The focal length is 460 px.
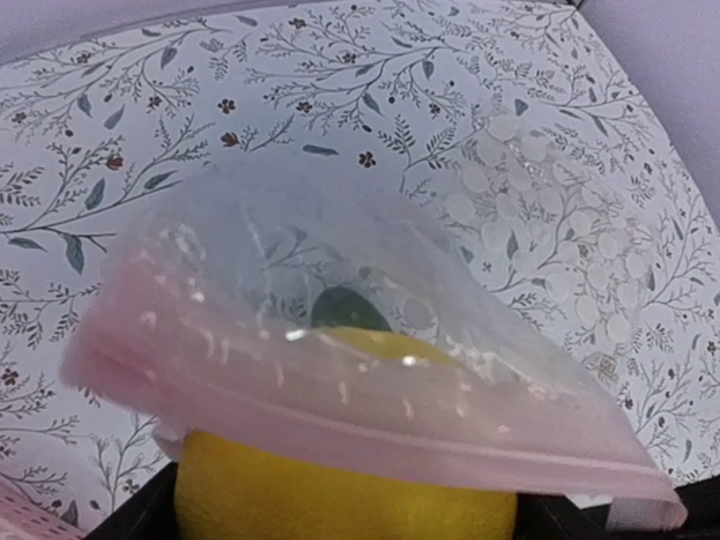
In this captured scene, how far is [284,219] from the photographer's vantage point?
1.232ft

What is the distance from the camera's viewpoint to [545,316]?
40.6cm

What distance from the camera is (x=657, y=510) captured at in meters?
0.068

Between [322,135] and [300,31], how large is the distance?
5.77 inches

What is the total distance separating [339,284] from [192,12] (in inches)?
13.78

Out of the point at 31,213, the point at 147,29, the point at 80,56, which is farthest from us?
the point at 147,29

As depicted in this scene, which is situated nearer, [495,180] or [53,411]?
[53,411]

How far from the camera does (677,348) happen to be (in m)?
0.439

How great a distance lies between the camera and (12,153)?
33.4 centimetres

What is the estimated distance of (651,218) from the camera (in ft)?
1.627

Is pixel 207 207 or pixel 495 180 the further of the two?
pixel 495 180

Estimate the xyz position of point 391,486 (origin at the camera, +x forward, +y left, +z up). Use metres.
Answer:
(0.070, -0.005, -0.036)

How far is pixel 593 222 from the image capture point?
46.3cm

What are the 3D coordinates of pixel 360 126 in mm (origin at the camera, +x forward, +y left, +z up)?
(429, 0, 138)

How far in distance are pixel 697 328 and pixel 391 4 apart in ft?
1.816

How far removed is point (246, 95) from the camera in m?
0.411

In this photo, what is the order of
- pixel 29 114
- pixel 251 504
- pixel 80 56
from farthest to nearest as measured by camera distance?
pixel 80 56 → pixel 29 114 → pixel 251 504

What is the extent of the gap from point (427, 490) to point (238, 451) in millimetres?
32

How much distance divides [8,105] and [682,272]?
0.786 m

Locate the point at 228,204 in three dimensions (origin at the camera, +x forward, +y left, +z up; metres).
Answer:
(0.369, 0.109, 0.054)

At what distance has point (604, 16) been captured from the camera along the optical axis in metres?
0.637

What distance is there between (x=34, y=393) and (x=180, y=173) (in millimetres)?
219

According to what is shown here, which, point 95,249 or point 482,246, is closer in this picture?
point 95,249
